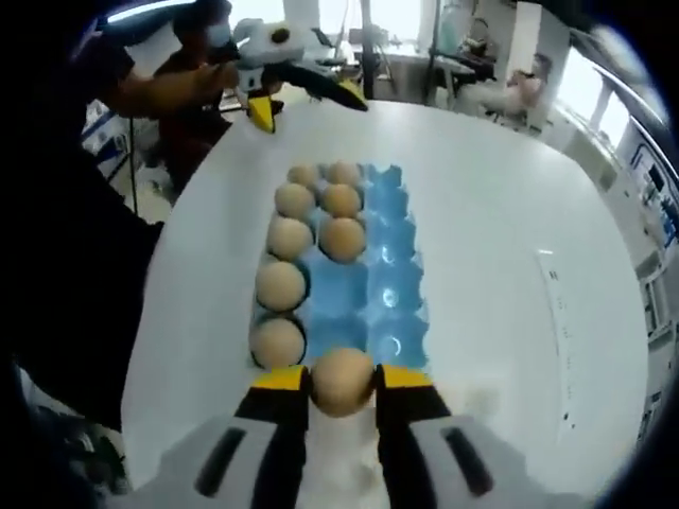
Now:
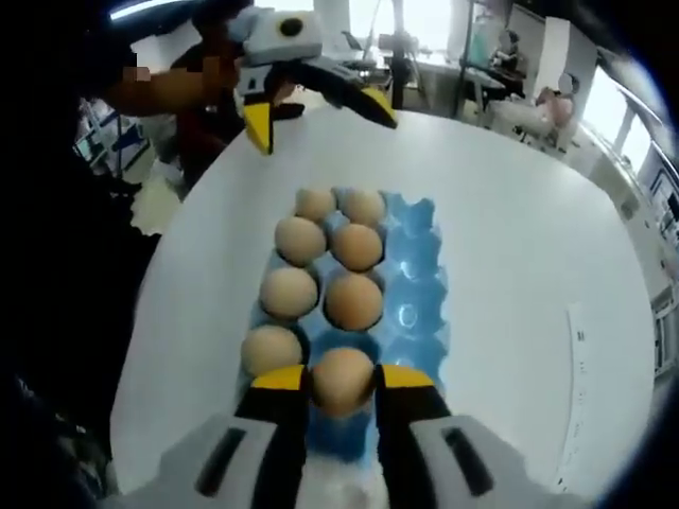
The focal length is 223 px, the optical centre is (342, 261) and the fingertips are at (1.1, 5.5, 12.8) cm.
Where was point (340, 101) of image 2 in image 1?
[320, 93]
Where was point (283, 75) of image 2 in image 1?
[274, 75]
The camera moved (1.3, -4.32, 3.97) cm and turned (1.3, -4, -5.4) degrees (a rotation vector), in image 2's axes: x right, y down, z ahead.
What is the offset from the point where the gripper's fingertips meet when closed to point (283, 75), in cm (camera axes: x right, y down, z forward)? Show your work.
In image 1: (274, 75)
Lens distortion: large, but it mostly cancels out here
Corrected for the turn = (274, 75) rotated by (-1.3, 4, 5.4) degrees = (309, 82)
Shift in x = 309 - 283 = 26 px
Pixels from centre = 309 - 342 = -33 px
Depth = (focal length * move right - pixels from centre * move ahead) / shift = (223 * 1.3 - (-33) * 3.97) / 26 = (289.9 - (-131.01)) / 26 = 420.91 / 26 = 16.2 cm
Right of the camera: about -6.0 cm
Down from the camera: about -18.9 cm
Offset = (right, down, depth) - fingertips = (-6.0, -18.9, 16.2) - (1.1, 5.5, 12.8) = (-7.1, -24.4, 3.4) cm
Between the fingers? no
